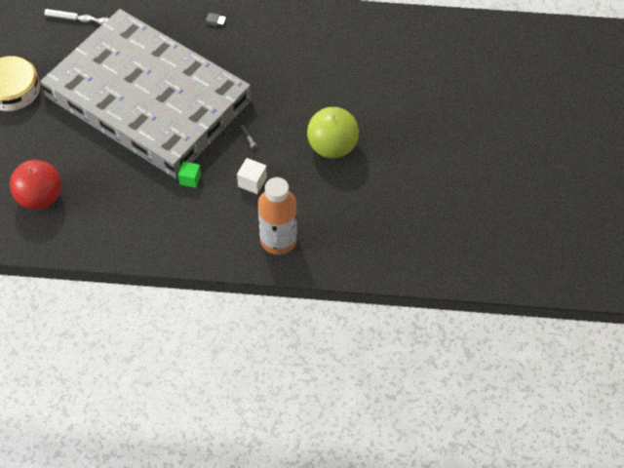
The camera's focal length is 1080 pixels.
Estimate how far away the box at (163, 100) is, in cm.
172.1
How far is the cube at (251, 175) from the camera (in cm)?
158.1
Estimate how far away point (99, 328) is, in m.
2.343
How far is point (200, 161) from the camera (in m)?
1.598
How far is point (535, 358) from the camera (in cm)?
231.4
